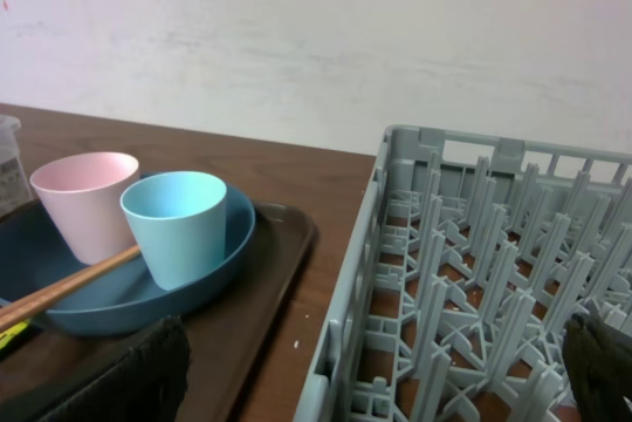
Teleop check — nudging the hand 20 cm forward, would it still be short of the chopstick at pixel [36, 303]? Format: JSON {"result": false}
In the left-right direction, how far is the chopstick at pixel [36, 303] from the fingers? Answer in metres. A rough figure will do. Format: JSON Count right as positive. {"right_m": -0.20}
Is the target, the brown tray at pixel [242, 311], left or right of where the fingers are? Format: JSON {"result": "left"}
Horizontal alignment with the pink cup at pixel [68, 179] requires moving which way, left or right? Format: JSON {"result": "left"}
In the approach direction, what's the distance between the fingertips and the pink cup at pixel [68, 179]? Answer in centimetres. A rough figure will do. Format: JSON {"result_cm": 23}
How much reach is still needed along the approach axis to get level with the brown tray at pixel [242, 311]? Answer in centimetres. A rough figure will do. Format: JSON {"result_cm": 18}
